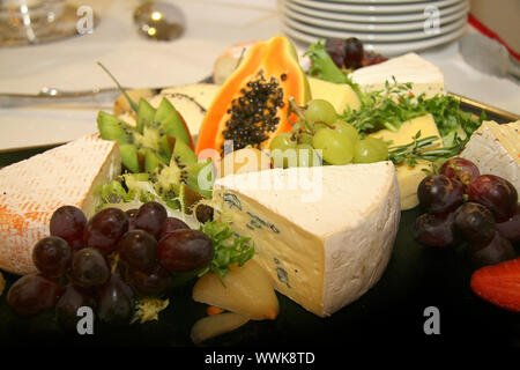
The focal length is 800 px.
- how far apart the red grape bunch seen at (109, 264) and the halved papaya seen at (255, 98)
A: 22.6 cm B: 12.7 cm C: 7.1 cm D: 40.2 cm
- A
- Of the halved papaya seen at (255, 98) and the cheese slice seen at (316, 227), which is a longer way from the camera?
A: the cheese slice B: the halved papaya
- B
- Find the difference in distance from the camera, the point at (391, 14) versus the red grape bunch seen at (109, 264).
A: 3.9 cm B: 8.0 cm C: 16.5 cm D: 33.8 cm
- D
- How far into the scene is the thyme sprig seen at (423, 150), counting from the camera?
A: 7.6 cm B: 15.5 cm C: 31.8 cm D: 64.8 cm
- D
- From where the camera is, is the point at (209, 128) the more distant one compared to the point at (513, 91)?
A: Yes B: No
- B
- How far from the thyme sprig seen at (423, 150) is the cheese slice seen at (316, 227)?
A: 9.7 cm B: 5.8 cm C: 16.2 cm
- C
